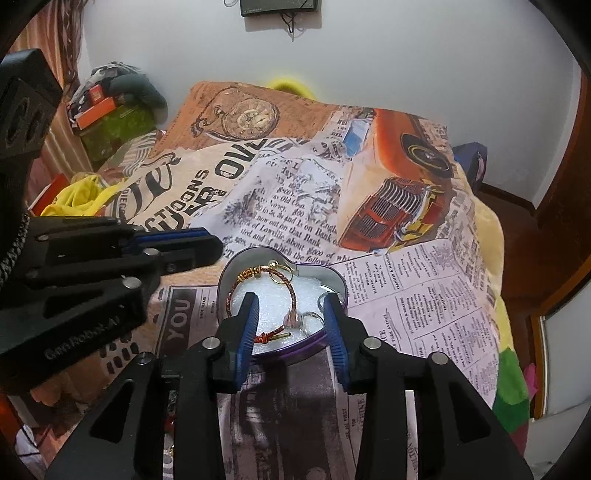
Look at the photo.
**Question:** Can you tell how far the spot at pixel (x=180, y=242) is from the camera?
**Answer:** The spot at pixel (x=180, y=242) sits about 0.110 m away.

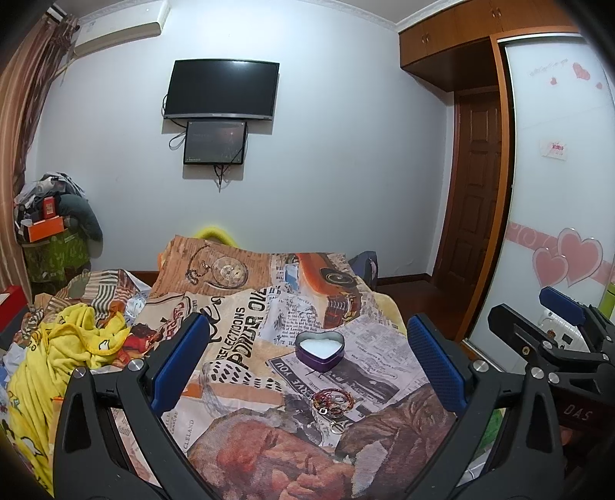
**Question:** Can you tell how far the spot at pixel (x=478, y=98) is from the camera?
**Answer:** The spot at pixel (x=478, y=98) sits about 1.398 m away.

